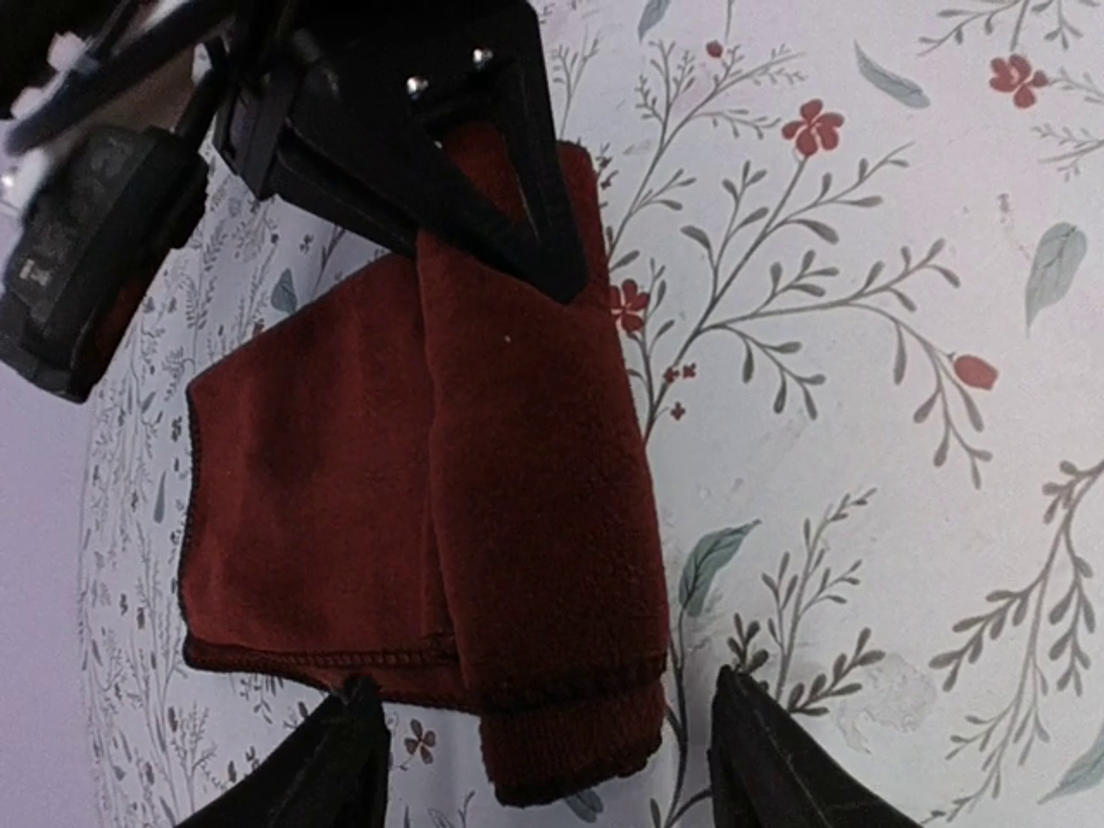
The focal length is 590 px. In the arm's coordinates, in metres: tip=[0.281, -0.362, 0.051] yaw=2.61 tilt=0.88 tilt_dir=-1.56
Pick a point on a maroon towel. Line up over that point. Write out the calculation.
Maroon towel: at (426, 582)
Spot straight below the gripper: (592, 687)
Error right in the image ≈ -0.061 m
Error up in the image ≈ 0.020 m
Image right, in the arm's axes = (cos(yaw), sin(yaw)) = (cos(2.61), sin(2.61)) = (-0.862, 0.507)
Image up, in the arm's axes = (-sin(yaw), cos(yaw)) = (-0.507, -0.862)
Move = error right × image right + error up × image up = -0.061 × (-0.862, 0.507) + 0.020 × (-0.507, -0.862) = (0.042, -0.048) m
Target = tip + move = (0.281, -0.362) + (0.042, -0.048) = (0.323, -0.410) m
Distance to move = √(0.042² + (-0.048)²) = 0.064 m
Already lined up (within 0.02 m)? 0.064 ≥ 0.02, so no
